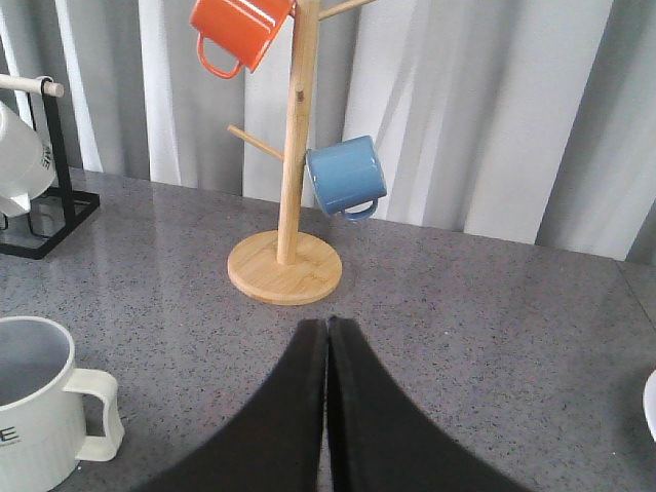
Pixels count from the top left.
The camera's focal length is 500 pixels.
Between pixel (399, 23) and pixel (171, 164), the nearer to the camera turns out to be pixel (399, 23).
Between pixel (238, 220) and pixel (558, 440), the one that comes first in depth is pixel (558, 440).
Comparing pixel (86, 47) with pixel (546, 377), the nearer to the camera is pixel (546, 377).
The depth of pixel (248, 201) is 710 mm.
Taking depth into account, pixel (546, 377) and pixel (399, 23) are 397 mm apart.
